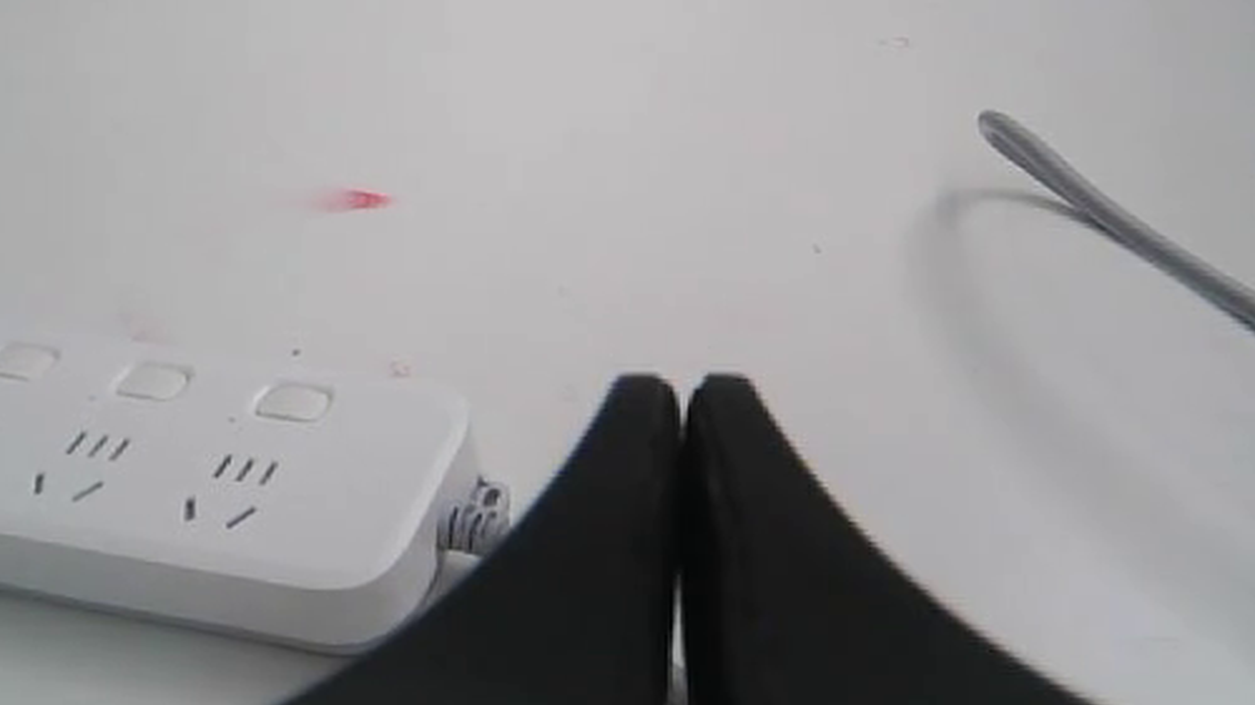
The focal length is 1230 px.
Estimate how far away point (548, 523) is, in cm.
8.7
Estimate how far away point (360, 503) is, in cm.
30.8
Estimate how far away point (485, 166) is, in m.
0.494
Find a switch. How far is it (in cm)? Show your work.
Pixel: (292, 402)
Opposite edges: (259, 402), (330, 402)
Span in the image = 330 − 259 = 71 px
True span ≈ 1.9 cm
Depth = focal length × true span / span in the image = 1230 × 1.9 / 71 = 32.9 cm
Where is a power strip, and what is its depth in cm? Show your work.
Pixel: (106, 472)
Opposite edges: (142, 612), (177, 351)
Span in the image = √((177 − 142)² + (612 − 351)²) = 263 px
True span ≈ 7.2 cm
Depth = focal length × true span / span in the image = 1230 × 7.2 / 263 = 33.7 cm
